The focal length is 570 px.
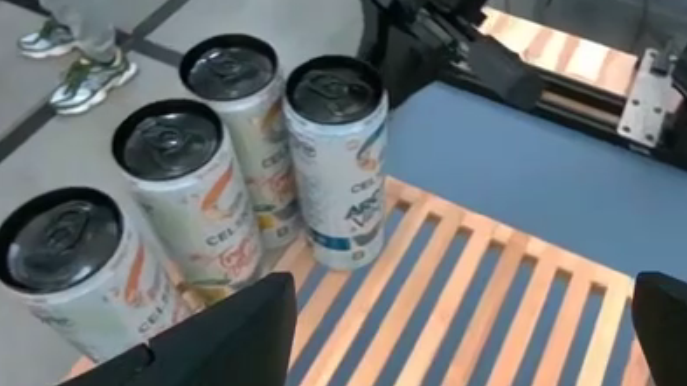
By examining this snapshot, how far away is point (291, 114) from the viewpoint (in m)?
0.318

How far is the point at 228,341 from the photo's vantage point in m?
0.079

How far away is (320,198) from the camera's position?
0.347 meters

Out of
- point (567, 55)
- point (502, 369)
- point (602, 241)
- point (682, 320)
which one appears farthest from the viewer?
point (567, 55)

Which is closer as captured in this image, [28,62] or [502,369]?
[502,369]

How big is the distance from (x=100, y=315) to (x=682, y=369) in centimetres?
24.9

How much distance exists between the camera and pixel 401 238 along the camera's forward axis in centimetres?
44.1

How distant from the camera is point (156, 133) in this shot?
1.011 feet

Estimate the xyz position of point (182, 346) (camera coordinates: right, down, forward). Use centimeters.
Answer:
(-2.1, 2.0, 7.6)

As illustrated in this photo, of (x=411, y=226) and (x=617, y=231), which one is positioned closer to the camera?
(x=411, y=226)

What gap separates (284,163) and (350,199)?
5.6cm

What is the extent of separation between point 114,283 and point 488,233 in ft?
0.913

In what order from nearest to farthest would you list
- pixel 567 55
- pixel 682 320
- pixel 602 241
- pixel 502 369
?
pixel 682 320 < pixel 502 369 < pixel 602 241 < pixel 567 55

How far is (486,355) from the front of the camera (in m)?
0.386

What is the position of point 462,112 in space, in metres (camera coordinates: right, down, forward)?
(0.165, -0.111, 0.768)

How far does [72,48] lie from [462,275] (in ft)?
7.054

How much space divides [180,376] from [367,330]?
344 millimetres

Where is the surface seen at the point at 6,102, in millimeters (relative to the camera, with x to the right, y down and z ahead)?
(-1124, -304, 2042)

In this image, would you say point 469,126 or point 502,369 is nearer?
point 502,369

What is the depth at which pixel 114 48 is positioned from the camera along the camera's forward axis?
2.119 metres

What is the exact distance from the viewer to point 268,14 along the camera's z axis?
226.4 cm

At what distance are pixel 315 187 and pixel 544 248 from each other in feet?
0.647

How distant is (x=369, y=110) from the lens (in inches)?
12.37
